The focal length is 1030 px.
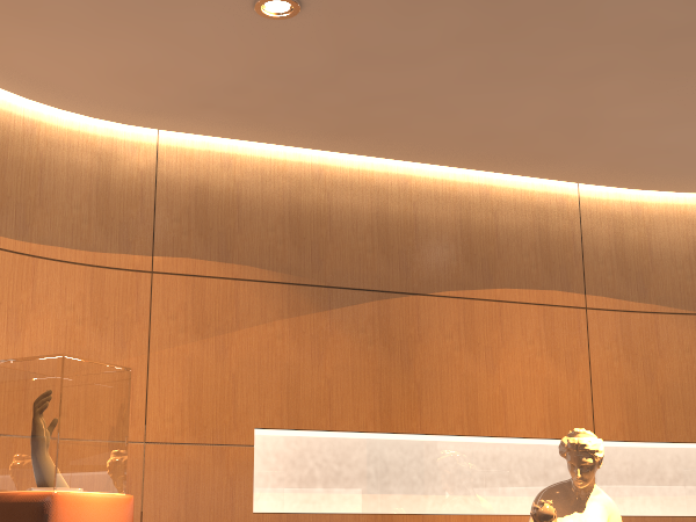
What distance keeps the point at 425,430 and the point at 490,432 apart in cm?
38

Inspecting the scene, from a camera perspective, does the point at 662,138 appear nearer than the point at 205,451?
No

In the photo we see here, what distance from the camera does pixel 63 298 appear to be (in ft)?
15.7

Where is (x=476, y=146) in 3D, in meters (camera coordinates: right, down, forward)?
(0.67, -0.60, 5.40)

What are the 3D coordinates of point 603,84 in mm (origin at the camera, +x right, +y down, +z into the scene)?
(1148, -795, 4667)

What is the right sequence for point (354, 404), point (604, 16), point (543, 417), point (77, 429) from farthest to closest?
point (543, 417), point (354, 404), point (604, 16), point (77, 429)

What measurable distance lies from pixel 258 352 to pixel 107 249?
2.95 ft

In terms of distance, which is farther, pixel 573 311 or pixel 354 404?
pixel 573 311

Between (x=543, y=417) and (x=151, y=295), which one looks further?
(x=543, y=417)

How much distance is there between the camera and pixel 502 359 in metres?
5.63

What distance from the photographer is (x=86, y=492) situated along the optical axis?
3813 mm

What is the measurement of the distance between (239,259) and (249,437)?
2.96 ft

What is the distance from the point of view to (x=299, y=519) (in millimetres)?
5010

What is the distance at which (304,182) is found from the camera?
546 cm

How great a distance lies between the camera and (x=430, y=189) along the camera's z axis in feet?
18.8

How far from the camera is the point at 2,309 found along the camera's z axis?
4576 millimetres

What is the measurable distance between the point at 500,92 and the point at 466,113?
27 cm

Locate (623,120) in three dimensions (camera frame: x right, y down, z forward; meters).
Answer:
(1.34, -0.69, 5.07)

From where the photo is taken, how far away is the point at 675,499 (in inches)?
227

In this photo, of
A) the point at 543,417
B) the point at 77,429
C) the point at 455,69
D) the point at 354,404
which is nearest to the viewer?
the point at 77,429

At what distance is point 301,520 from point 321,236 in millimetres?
1460

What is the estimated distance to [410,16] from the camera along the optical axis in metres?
4.04

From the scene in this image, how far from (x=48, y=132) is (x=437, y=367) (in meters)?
2.32
